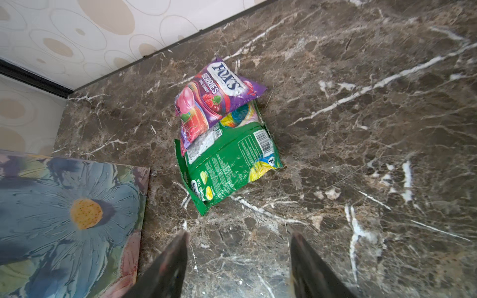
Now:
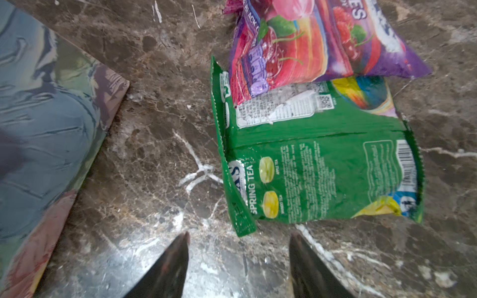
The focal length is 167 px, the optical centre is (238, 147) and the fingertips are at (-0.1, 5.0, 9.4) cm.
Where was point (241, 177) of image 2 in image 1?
[196, 186]
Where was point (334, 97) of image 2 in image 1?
[221, 129]
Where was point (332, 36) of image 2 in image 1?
[205, 108]
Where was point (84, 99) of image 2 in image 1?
[130, 183]
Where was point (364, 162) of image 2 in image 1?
[240, 151]
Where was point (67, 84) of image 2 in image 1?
[123, 180]
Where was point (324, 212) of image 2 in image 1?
[231, 185]
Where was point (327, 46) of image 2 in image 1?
[204, 113]
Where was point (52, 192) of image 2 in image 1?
[127, 227]
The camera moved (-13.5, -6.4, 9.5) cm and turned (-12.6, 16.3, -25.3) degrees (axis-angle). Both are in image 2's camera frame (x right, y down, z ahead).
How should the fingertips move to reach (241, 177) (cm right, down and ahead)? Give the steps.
In image 1: (196, 186)
Lens distortion: small
With the camera's turn undone = (196, 186) rotated by (12.6, -16.3, 25.3) degrees = (136, 117)
Parallax in x = 136 - 241 = -105 px
Pixels from centre = 136 - 238 = -102 px
Depth = (focal length * move right - pixels from centre * move ahead) / parallax = (167 * (-13.5) - (-102) * 9.5) / (-105) = (-2254.5 - (-969)) / (-105) = -1285.5 / (-105) = 12.2 cm
Right of the camera ≈ 0.2 cm
Down from the camera ≈ 2.0 cm
Offset = (right, down, depth) - fingertips = (0.2, 2.0, 12.2) - (-0.1, 5.0, 9.4) = (0.3, -3.0, 2.8) cm
Between the fingers? no
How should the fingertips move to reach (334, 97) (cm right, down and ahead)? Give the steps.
In image 1: (221, 129)
Lens distortion: small
With the camera's turn undone = (221, 129) rotated by (12.6, -16.3, 25.3) degrees = (189, 71)
Parallax in x = 189 - 334 = -145 px
Pixels from centre = 189 - 238 = -49 px
Depth = (focal length * move right - pixels from centre * move ahead) / parallax = (167 * (-13.5) - (-49) * 9.5) / (-145) = (-2254.5 - (-465.5)) / (-145) = -1789 / (-145) = 12.3 cm
Right of the camera ≈ 7.1 cm
Down from the camera ≈ -3.5 cm
Offset = (right, down, depth) - fingertips = (7.1, -3.5, 12.3) - (-0.1, 5.0, 9.4) = (7.2, -8.5, 2.9) cm
Between the fingers? no
